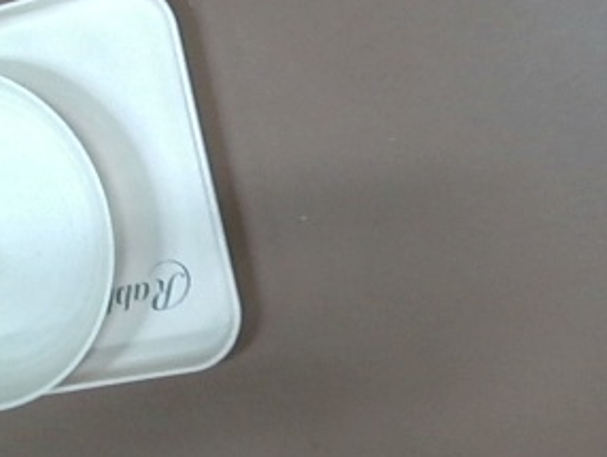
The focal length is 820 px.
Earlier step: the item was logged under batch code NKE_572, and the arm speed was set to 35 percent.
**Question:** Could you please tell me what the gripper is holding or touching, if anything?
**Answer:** Nothing that can be seen

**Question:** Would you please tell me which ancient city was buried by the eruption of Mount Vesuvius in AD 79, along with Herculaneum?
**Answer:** Pompeii

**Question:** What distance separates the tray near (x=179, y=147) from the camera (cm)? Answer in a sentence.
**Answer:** The camera's distance to the tray near (x=179, y=147) comes out to 45.2 centimeters.

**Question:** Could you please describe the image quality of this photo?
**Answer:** The image is rather soft and a little grainy, with fairly dim lighting on the brown surface.

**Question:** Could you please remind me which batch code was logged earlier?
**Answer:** The batch code logged earlier was NKE_572.

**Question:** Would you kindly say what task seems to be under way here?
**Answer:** Unclear, perhaps handling dishes

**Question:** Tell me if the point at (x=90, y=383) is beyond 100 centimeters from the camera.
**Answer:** nope

